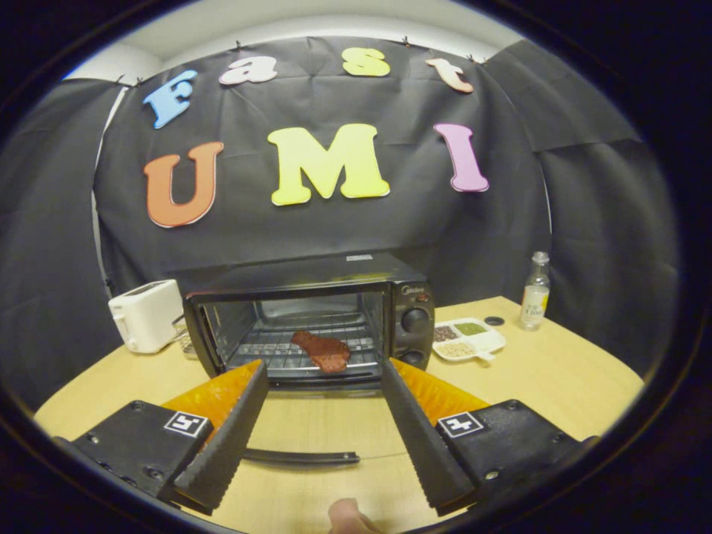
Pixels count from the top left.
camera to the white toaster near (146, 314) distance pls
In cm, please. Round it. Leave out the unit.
37

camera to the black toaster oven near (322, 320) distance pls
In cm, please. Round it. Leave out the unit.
49

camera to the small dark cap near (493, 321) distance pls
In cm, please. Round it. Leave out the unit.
51

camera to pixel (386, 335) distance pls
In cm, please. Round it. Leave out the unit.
29

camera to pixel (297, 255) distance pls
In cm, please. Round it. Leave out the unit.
65

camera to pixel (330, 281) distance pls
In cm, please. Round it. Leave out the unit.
28

